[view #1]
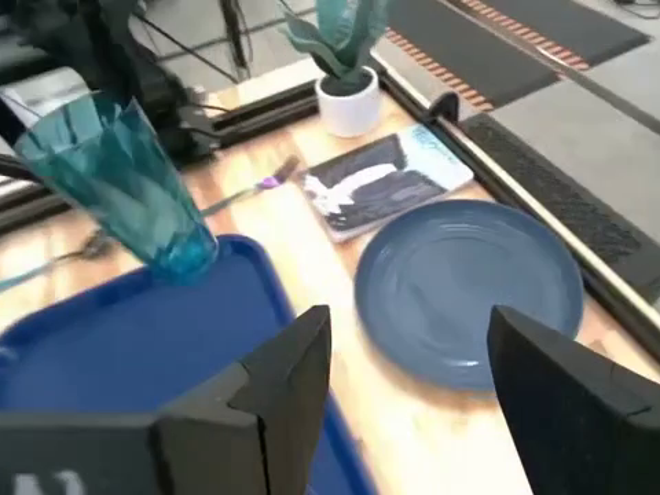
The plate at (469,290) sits 516 millimetres from the camera.
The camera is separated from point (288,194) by 675 millimetres.
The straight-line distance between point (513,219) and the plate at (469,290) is 111 millimetres.
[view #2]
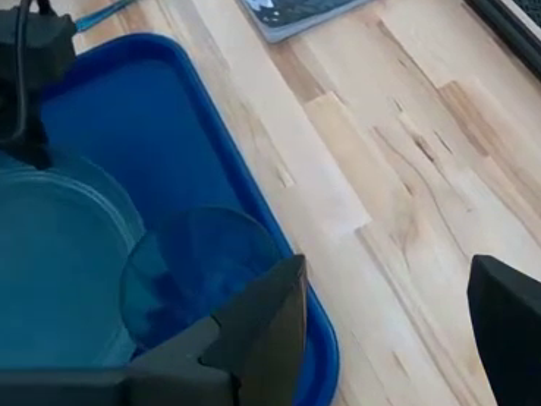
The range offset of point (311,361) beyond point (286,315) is 308 millimetres.
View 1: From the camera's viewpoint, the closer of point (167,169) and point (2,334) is point (167,169).
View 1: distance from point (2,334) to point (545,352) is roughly 680 millimetres
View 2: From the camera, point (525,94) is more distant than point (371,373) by 72 millimetres.
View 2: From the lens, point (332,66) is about 513 millimetres away.
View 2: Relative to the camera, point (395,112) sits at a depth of 475 millimetres.
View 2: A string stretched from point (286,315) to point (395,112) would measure 425 millimetres.
